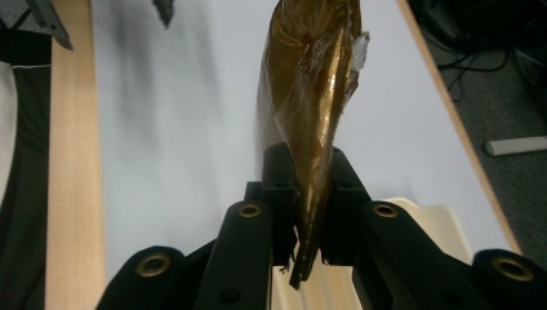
The shiny gold packet at column 316, row 97 has a depth from the camera of 8 cm.
The depth gap between the white table at column 179, row 116 and the farther point at column 449, row 89 is 103 cm.
From where the picture was taken, the point at column 474, row 211 is about 39 cm away.
Ranking the point at column 129, row 88 and the cream tray at column 445, row 226 by depth, the farther comes out as the point at column 129, row 88.
The direct distance between the shiny gold packet at column 316, row 97 and the cream tray at column 445, row 226 works out to 28 cm.
Looking through the camera, the point at column 96, row 65 is about 34 cm away.
Of the two, the point at column 519, row 151 and the point at column 69, row 295, the one nearest the camera is the point at column 69, row 295.
The point at column 143, row 169 lies at roughly 31 cm from the camera.
